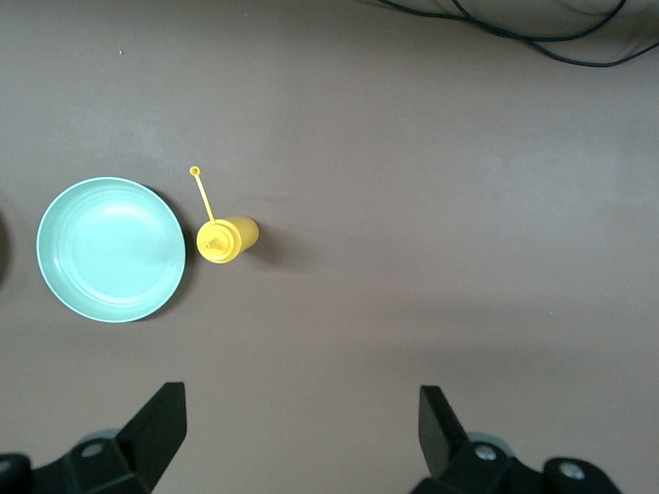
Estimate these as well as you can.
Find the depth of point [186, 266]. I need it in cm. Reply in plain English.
Point [186, 266] is at a depth of 56.7 cm.
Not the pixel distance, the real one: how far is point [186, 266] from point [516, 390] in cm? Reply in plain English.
The real-world distance between point [186, 266] and point [516, 390] is approximately 52.4 cm.
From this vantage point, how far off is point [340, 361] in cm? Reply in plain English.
Seen from the camera, point [340, 361] lies at a depth of 58.7 cm.
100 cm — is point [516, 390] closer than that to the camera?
Yes.
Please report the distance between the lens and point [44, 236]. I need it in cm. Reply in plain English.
Relative to the camera, point [44, 236] sits at a depth of 53.4 cm.
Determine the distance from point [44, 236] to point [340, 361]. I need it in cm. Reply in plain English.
As the crow flies, point [44, 236] to point [340, 361] is 44.4 cm.
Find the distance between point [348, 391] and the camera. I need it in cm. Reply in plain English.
The camera is separated from point [348, 391] by 59.2 cm.
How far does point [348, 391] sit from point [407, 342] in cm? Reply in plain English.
A string stretched from point [407, 342] to point [348, 391] would measure 11.4 cm.
